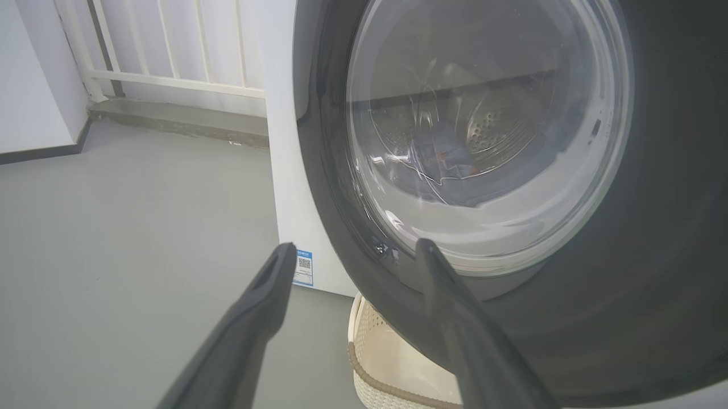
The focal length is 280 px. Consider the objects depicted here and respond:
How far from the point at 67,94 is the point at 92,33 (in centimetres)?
38.8

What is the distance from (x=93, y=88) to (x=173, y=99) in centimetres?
38.1

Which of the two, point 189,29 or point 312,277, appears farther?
point 189,29

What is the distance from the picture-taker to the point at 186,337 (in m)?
0.507

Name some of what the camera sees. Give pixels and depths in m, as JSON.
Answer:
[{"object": "cream basket", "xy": [392, 369], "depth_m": 0.536}]

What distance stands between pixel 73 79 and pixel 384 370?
1.680m

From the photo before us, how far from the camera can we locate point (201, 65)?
119.1 centimetres

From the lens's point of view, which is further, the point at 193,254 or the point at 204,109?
the point at 204,109

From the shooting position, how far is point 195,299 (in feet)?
1.888

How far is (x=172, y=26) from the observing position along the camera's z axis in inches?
44.02

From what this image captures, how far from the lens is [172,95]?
4.362 feet

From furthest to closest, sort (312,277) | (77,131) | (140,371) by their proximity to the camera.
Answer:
(77,131)
(312,277)
(140,371)

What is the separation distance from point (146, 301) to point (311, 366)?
364mm

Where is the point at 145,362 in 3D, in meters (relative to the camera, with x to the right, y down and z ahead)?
(-0.372, 0.245, 0.457)

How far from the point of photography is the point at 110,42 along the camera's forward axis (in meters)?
1.189

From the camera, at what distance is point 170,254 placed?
663 mm

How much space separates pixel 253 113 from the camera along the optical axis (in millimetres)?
1324

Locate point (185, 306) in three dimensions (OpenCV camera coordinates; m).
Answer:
(-0.366, 0.179, 0.558)
